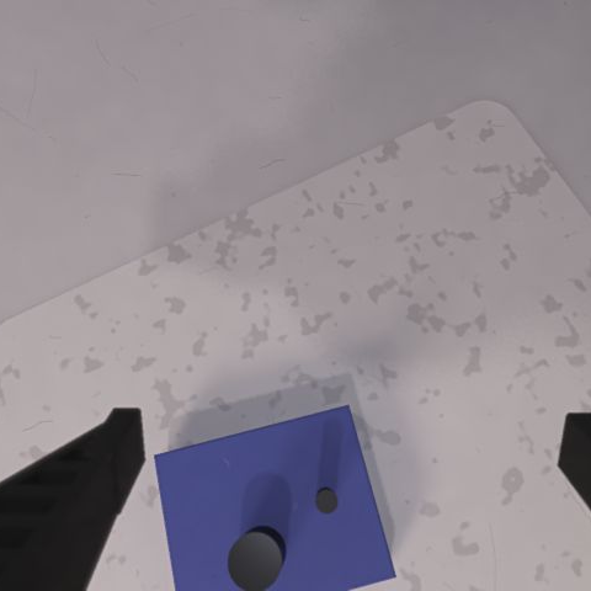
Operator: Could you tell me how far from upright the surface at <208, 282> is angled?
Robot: 90°
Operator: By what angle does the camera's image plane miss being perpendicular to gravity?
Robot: 18°
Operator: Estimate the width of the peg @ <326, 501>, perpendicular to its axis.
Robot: 6 mm
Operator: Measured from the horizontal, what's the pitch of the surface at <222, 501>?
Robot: 0°
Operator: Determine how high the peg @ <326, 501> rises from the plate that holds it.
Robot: 25 mm
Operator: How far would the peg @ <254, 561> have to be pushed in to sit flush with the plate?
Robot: 20 mm
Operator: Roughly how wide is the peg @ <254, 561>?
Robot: 14 mm
